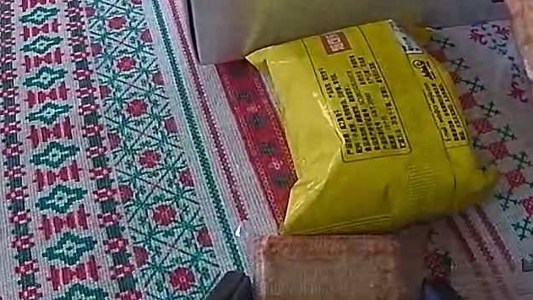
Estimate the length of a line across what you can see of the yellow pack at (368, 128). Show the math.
Real size ≈ 5.1 cm
Endpoints: (287, 146), (462, 109)
Apparent size = √((462 - 287)² + (146 - 109)²) = 179 px
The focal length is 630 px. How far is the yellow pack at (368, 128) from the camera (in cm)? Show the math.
Distance = focal length × real size / apparent size = 630 × 5.1 / 179 = 17.9 cm
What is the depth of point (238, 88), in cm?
21.6
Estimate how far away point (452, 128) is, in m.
0.173
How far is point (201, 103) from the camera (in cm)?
21.1
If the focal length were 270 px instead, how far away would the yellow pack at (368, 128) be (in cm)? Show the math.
Distance = focal length × real size / apparent size = 270 × 5.1 / 179 = 7.7 cm
